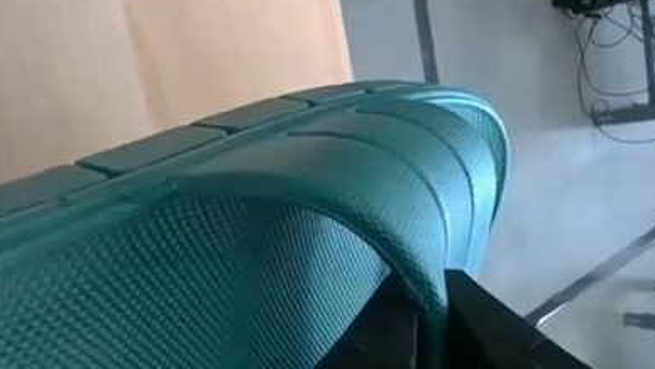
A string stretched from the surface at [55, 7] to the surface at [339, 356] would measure 17 centimetres.
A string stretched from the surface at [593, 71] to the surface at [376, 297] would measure 314 centimetres.
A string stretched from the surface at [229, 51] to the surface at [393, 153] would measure 14 centimetres.
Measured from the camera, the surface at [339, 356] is 7 centimetres away.
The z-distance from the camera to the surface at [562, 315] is 256 centimetres.
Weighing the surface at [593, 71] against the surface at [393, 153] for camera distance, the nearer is the surface at [393, 153].
